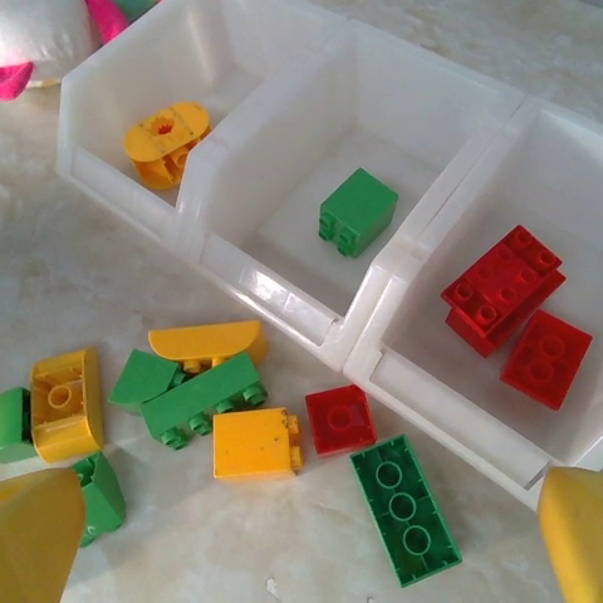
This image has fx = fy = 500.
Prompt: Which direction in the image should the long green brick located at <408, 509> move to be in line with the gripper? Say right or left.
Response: left

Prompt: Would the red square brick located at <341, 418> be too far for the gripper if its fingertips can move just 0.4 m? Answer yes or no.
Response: no

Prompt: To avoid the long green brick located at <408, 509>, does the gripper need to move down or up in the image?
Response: up

